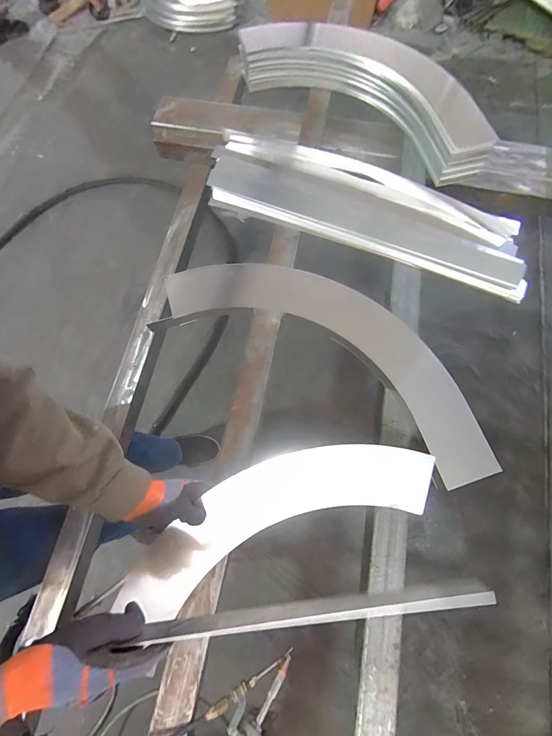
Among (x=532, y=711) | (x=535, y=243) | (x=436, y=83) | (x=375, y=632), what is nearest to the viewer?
(x=375, y=632)

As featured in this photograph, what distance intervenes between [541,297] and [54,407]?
1.646 m

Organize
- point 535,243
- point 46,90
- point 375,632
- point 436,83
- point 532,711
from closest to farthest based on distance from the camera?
point 375,632 < point 436,83 < point 532,711 < point 535,243 < point 46,90

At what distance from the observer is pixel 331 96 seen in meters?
0.859

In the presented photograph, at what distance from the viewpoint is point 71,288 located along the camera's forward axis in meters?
1.421

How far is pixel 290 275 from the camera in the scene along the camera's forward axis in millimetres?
650

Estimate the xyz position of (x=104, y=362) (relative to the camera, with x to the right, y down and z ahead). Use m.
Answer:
(-0.748, -0.022, 1.380)

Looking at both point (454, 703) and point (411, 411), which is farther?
point (454, 703)

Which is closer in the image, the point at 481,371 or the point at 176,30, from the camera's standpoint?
the point at 481,371

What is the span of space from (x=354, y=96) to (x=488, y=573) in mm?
1530

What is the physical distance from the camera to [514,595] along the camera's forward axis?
1024 mm

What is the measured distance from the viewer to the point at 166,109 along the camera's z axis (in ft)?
3.102

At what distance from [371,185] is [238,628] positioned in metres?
0.881

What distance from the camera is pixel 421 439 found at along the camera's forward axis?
57.7 cm

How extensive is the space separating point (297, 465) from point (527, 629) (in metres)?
1.119

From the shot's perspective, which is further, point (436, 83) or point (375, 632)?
point (436, 83)

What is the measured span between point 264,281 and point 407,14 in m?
2.336

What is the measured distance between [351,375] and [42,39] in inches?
100.06

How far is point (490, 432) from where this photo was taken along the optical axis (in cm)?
125.8

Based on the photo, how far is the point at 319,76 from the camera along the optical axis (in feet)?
2.741

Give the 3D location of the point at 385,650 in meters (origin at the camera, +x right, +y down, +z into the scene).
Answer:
(0.170, 0.437, 0.491)

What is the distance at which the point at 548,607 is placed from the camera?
100.0 centimetres

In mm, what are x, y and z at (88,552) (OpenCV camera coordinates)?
(-393, 386, 665)
